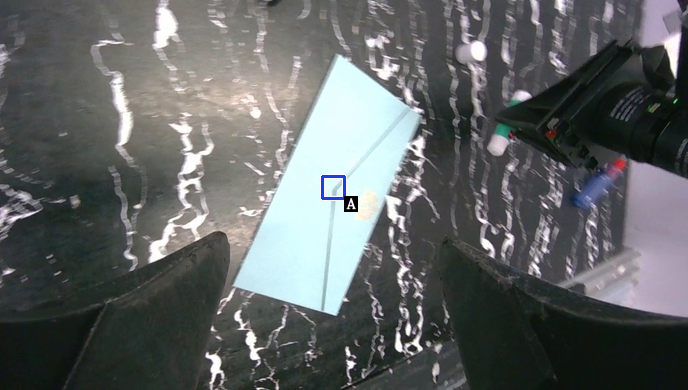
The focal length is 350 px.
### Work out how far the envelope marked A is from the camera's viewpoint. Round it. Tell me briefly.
Maybe 13 inches.

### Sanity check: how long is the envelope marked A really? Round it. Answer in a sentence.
I'd guess 9 inches.

